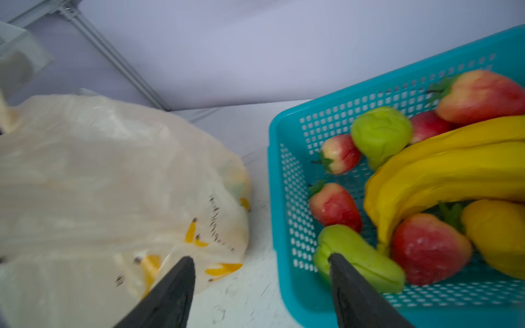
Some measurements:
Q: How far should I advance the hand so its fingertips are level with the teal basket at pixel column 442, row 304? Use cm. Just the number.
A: 2
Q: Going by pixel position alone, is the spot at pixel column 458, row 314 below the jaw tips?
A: yes
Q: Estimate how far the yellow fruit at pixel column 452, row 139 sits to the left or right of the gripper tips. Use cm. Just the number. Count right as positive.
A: 22
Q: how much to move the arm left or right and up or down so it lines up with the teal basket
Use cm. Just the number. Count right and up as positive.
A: [15, -8]
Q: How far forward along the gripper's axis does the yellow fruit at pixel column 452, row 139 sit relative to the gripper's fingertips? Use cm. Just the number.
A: 13
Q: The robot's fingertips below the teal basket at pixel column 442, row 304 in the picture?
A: no
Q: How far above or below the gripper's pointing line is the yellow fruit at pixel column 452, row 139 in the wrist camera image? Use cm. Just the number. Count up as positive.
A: 1
